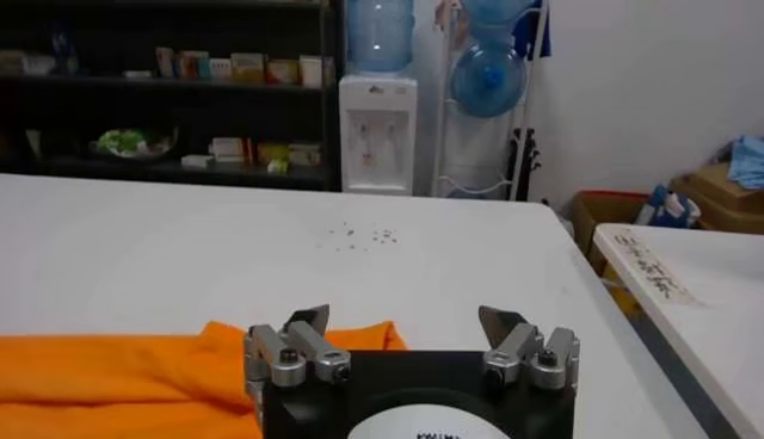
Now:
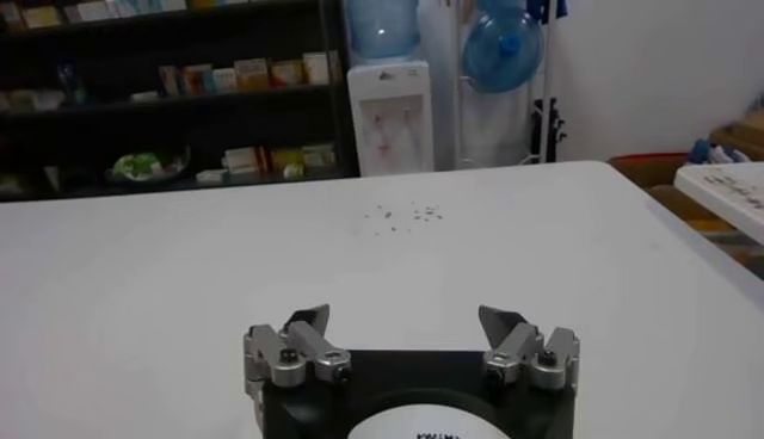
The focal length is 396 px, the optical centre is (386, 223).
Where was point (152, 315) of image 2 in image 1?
[130, 302]
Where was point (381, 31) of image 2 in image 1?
[376, 46]
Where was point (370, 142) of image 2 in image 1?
[354, 149]
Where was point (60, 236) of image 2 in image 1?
[47, 216]
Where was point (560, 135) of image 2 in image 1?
[535, 164]
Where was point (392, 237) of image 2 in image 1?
[350, 255]
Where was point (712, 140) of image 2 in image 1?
[671, 186]
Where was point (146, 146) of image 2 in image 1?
[134, 123]
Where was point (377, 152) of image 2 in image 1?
[361, 159]
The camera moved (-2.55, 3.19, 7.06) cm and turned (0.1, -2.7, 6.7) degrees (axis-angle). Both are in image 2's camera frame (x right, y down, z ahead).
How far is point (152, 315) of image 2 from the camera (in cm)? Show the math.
Same point in image 1: (130, 302)
Lens distortion: small
Without the rotation = (130, 302) rotated by (-0.1, 2.7, -6.7) degrees = (166, 328)
Parallax in x = 166 − 152 = 14 px
Pixels from centre = 166 − 386 = -220 px
Depth = (focal length × move right − pixels from centre × move ahead) ÷ parallax = (396 × (-2.55) − (-220) × 7.06) ÷ 14 = (-1009.8 − (-1553.2)) ÷ 14 = 543.4 ÷ 14 = 38.8 cm
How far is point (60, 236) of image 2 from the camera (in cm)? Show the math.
Same point in image 1: (47, 216)
Lens distortion: small
Without the rotation = (47, 216) rotated by (-0.1, 2.7, -6.7) degrees = (80, 254)
Parallax in x = 80 − 60 = 20 px
Pixels from centre = 80 − 386 = -306 px
Depth = (focal length × move right − pixels from centre × move ahead) ÷ parallax = (396 × (-2.55) − (-306) × 7.06) ÷ 20 = (-1009.8 − (-2160.36)) ÷ 20 = 1150.56 ÷ 20 = 57.5 cm
